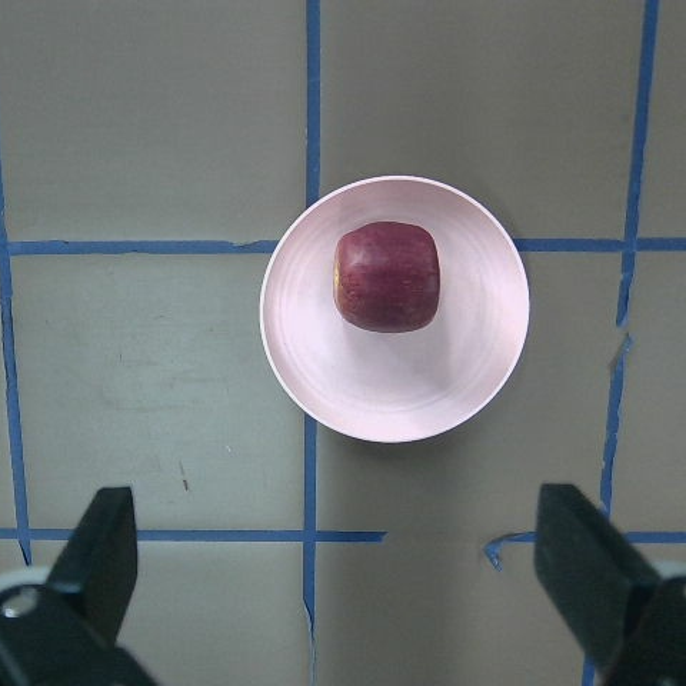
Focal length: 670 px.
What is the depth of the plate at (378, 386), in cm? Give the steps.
Real span ≈ 19.6 cm
Edges: (260, 309), (528, 309)
Span in pixels = 528 - 260 = 268 px
Depth = focal length * real span / span in pixels = 670 * 19.6 / 268 = 49.0 cm
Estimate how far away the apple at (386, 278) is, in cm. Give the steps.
Real span ≈ 7.4 cm
Edges: (386, 222), (386, 332)
Span in pixels = 332 - 222 = 110 px
Depth = focal length * real span / span in pixels = 670 * 7.4 / 110 = 45.1 cm
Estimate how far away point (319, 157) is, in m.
0.501
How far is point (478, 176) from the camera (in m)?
0.500
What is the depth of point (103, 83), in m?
0.494
